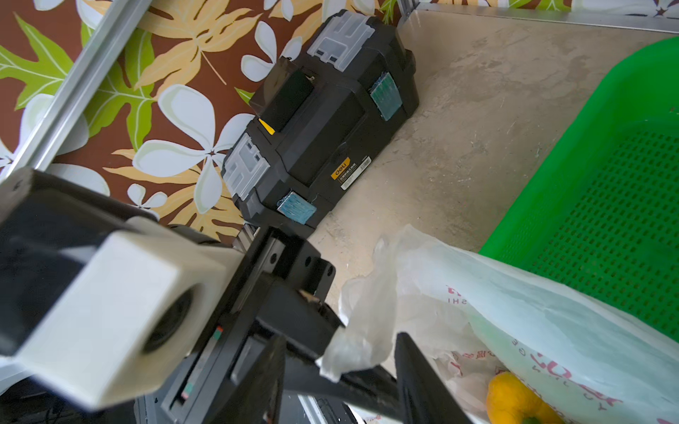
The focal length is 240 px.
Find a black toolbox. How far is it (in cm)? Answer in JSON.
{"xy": [333, 102], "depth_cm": 39.5}
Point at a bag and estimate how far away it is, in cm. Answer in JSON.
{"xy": [581, 376], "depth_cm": 15.6}
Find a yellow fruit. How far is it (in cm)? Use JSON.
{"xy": [512, 402], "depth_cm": 26.2}
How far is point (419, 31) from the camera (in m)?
0.581
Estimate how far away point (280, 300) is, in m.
0.119
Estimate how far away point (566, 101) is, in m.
0.376
